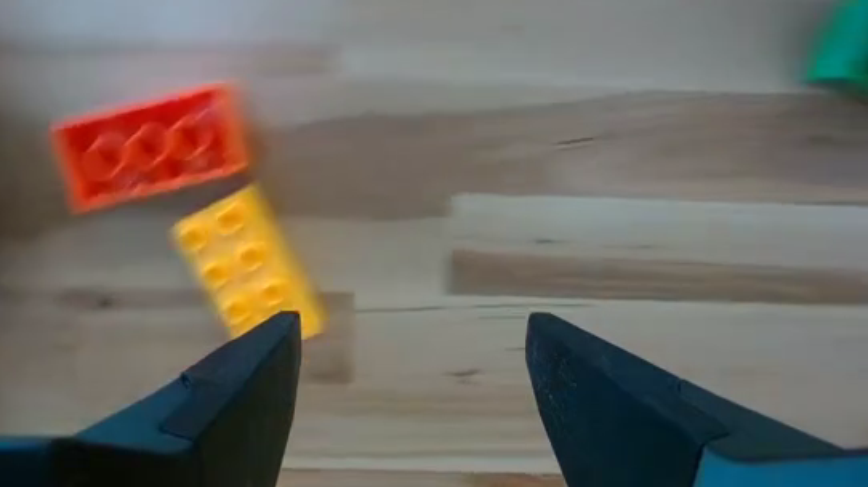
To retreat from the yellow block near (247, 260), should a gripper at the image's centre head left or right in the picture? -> Right.
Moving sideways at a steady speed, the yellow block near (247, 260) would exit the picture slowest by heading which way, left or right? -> Right.
